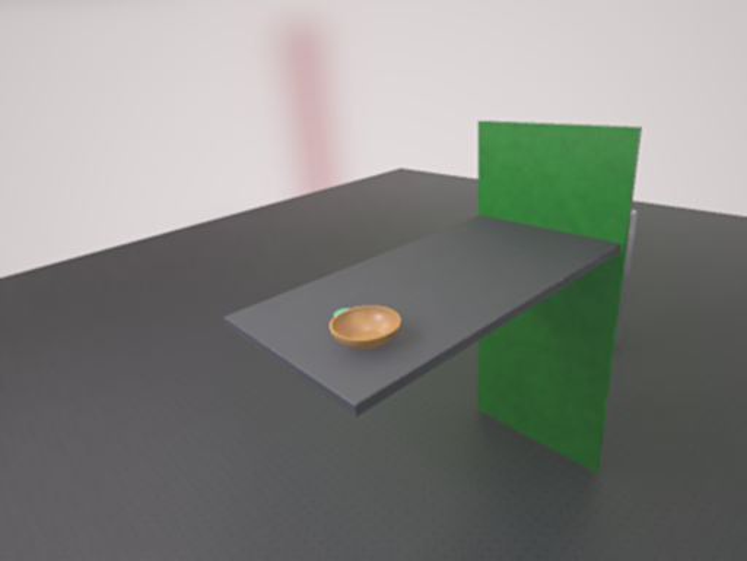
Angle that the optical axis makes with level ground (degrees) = 24
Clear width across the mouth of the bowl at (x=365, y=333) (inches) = 6.0
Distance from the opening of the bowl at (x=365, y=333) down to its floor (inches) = 1.8
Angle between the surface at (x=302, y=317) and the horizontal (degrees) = 0
